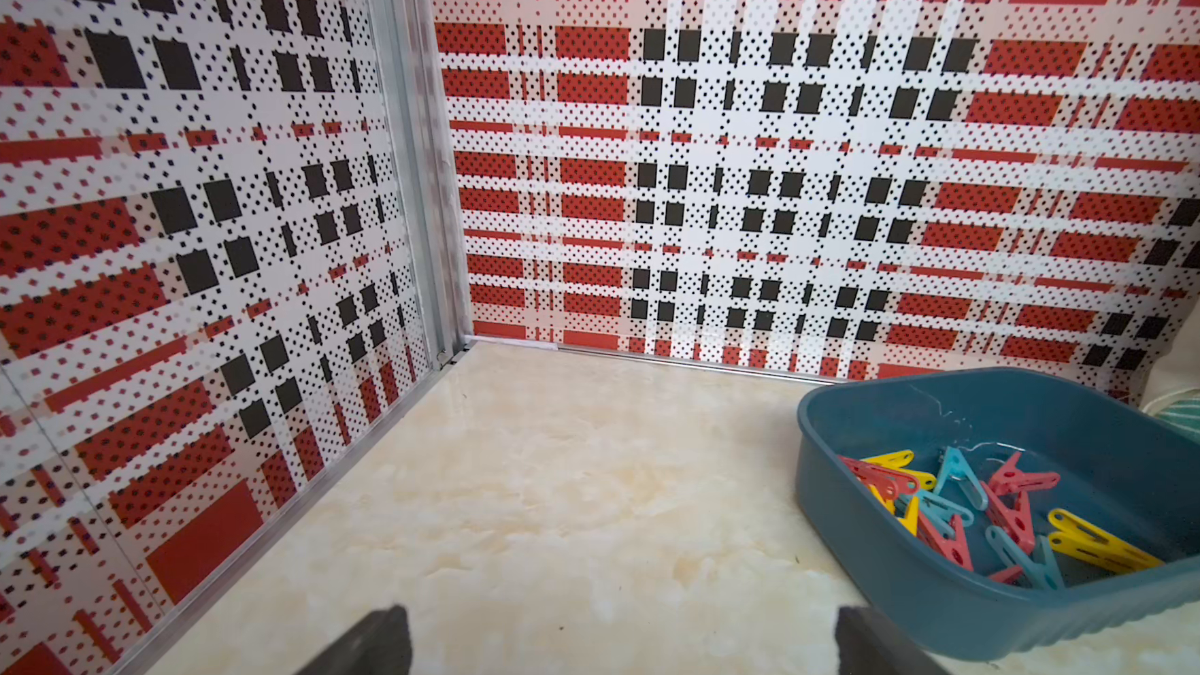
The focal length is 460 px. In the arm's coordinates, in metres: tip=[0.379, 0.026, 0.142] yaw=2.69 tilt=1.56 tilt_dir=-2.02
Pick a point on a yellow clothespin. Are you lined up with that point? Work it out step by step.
Yellow clothespin: pixel (1080, 540)
Where the gripper would land if lowered vertically: below the picture
Error right in the picture ≈ 0.298 m
Error up in the picture ≈ 0.149 m
Picture right, in the arm's axes = (cos(yaw), sin(yaw)) = (cos(2.69), sin(2.69)) = (-0.900, 0.436)
Picture up, in the arm's axes = (-sin(yaw), cos(yaw)) = (-0.436, -0.900)
Move = error right * picture right + error up * picture up = 0.298 * (-0.900, 0.436) + 0.149 * (-0.436, -0.900) = (-0.333, -0.004) m
Goal = tip + move = (0.379, 0.026) + (-0.333, -0.004) = (0.046, 0.022) m
Length of the move = sqrt((-0.333)^2 + (-0.004)^2) = 0.333 m
Lined up (within 0.02 m)? 0.333 >= 0.02, so no
